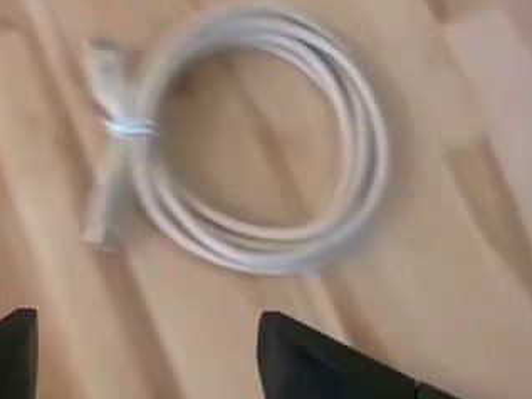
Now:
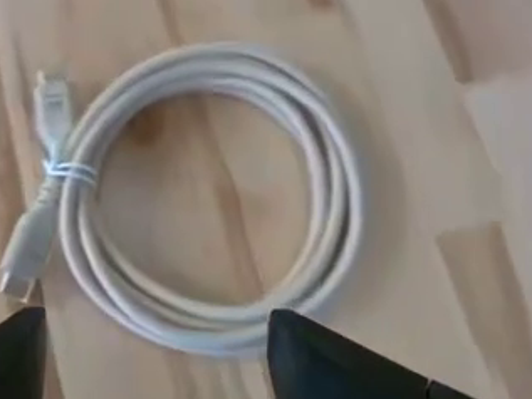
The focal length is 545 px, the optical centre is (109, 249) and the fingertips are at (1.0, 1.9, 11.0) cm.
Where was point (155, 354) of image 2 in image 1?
[231, 280]
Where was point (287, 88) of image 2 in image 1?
[306, 37]
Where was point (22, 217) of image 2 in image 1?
[99, 174]
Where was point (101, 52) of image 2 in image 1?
[136, 20]
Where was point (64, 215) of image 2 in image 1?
[141, 167]
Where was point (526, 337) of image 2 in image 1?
[523, 228]
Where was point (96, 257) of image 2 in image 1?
[175, 200]
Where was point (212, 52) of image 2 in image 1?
[239, 12]
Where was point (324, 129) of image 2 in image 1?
[341, 69]
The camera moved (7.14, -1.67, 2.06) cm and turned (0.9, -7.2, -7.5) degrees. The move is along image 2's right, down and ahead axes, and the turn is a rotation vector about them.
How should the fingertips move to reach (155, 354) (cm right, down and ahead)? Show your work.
Same point in image 1: (231, 280)
Lens distortion: small
Corrected for the turn = (231, 280) rotated by (-0.9, 7.2, 7.5) degrees = (299, 311)
Parallax in x = 299 - 155 = 144 px
Pixels from centre = 299 - 109 = 190 px
Depth = (focal length * move right - pixels from centre * move ahead) / parallax = (545 * 7.14 - 190 * 2.06) / 144 = (3891.3 - 391.4) / 144 = 3499.9 / 144 = 24.3 cm
Right of the camera = (x - centre x) * depth / focal length = (155 - 109) * 24.3 / 545 = 2.1 cm
Down from the camera = (y - centre y) * depth / focal length = (354 - 249) * 24.3 / 545 = 4.7 cm
Offset = (right, down, depth) - fingertips = (2.1, 4.7, 24.3) - (1.0, 1.9, 11.0) = (1.1, 2.8, 13.3) cm
Between the fingers? no
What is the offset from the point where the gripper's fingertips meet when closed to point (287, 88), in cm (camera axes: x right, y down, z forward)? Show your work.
Same point in image 1: (306, 37)
Lens distortion: small
Corrected for the turn = (306, 37) rotated by (-0.9, 7.2, 7.5) degrees = (414, 68)
Parallax in x = 414 - 287 = 127 px
Pixels from centre = 414 - 109 = 305 px
Depth = (focal length * move right - pixels from centre * move ahead) / parallax = (545 * 7.14 - 305 * 2.06) / 127 = (3891.3 - 628.3) / 127 = 3263 / 127 = 25.7 cm
Right of the camera ~ 8.5 cm
Down from the camera ~ -7.7 cm
Offset = (right, down, depth) - fingertips = (8.5, -7.7, 25.7) - (1.0, 1.9, 11.0) = (7.5, -9.6, 14.7) cm
Between the fingers? no
